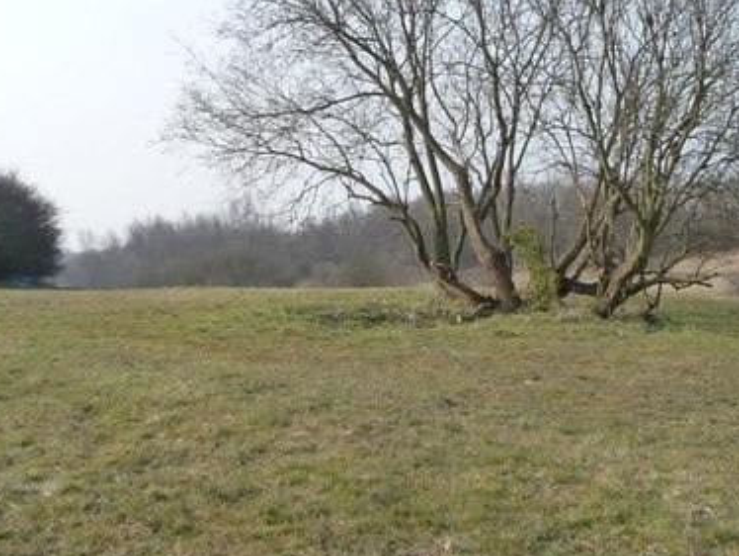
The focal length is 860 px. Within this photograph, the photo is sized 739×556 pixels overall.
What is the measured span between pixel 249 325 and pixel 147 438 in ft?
28.5

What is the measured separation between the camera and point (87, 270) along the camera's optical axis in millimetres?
79182

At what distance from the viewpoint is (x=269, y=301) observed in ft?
66.9

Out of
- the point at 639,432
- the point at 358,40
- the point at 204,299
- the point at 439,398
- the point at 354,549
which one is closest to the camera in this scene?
the point at 354,549

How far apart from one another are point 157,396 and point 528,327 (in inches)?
308

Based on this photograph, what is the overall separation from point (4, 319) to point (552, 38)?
12.2 meters

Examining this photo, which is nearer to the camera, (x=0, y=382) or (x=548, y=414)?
(x=548, y=414)

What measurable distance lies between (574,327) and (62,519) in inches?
422

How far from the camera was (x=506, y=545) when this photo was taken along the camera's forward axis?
462cm

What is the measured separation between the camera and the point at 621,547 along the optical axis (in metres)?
4.54

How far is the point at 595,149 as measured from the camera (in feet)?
51.3

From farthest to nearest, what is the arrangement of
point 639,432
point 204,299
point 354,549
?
point 204,299 > point 639,432 > point 354,549

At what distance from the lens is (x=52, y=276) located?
55.4m

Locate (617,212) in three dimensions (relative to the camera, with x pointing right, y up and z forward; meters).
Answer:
(4.88, 1.28, 16.74)

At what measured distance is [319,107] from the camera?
55.6 feet

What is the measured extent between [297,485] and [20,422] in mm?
3248

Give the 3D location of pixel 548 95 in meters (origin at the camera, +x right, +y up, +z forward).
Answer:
(3.48, 3.54, 16.57)

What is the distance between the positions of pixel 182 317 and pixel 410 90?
6.47m

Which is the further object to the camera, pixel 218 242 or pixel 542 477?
pixel 218 242

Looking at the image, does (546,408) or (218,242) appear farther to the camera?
(218,242)

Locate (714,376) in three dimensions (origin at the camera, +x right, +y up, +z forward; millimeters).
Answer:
(4136, -1183, 10222)

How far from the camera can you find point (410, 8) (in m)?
16.3

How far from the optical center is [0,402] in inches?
336
